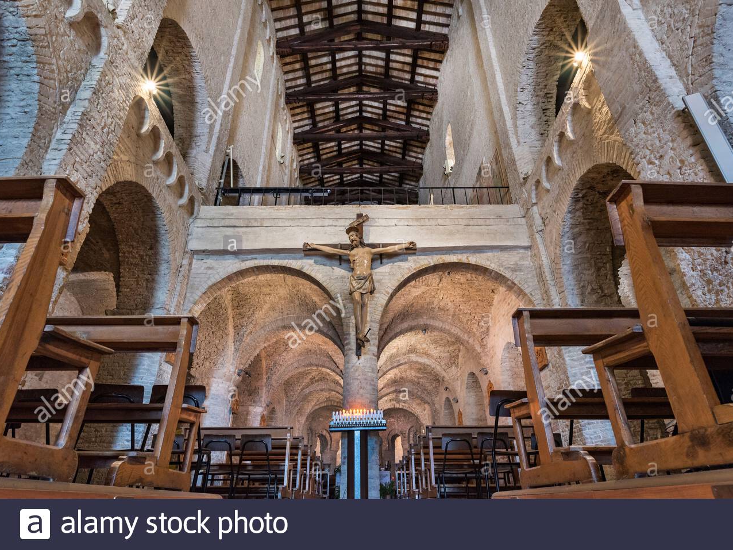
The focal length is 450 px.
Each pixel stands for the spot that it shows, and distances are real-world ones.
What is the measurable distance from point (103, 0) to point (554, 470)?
736 cm

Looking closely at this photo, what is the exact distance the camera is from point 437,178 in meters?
18.0

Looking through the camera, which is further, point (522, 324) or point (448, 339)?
point (448, 339)

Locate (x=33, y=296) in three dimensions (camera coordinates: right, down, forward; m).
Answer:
(-1.63, 0.11, 2.18)

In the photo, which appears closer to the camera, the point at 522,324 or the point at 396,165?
the point at 522,324

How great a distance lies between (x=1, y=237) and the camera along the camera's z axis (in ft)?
8.61

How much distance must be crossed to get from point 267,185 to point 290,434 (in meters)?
10.5

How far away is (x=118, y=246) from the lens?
8.55m

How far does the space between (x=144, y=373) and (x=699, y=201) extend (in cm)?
801

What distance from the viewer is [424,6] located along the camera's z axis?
1557 centimetres

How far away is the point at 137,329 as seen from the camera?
11.2 ft

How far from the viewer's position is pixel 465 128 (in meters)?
13.8

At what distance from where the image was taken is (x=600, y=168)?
22.0ft

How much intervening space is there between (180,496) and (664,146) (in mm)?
5359

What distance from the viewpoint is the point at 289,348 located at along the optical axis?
47.4ft

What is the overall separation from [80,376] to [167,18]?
7.59 metres

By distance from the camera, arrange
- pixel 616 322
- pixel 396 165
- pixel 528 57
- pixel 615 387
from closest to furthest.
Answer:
pixel 615 387, pixel 616 322, pixel 528 57, pixel 396 165

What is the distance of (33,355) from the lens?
296cm

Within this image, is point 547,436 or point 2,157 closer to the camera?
point 547,436

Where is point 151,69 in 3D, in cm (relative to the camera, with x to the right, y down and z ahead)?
(-472, -452, 980)

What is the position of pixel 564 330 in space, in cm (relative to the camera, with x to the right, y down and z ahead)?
(136, 38, 307)

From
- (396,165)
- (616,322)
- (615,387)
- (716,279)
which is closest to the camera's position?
(615,387)

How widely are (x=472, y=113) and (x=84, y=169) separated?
10.6 meters
